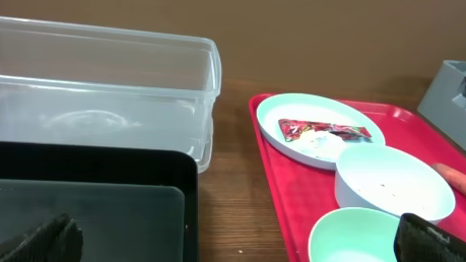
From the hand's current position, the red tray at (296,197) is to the right.
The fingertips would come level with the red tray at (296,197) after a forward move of 22.0 cm.
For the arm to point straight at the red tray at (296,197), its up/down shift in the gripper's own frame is 17.5 cm down.
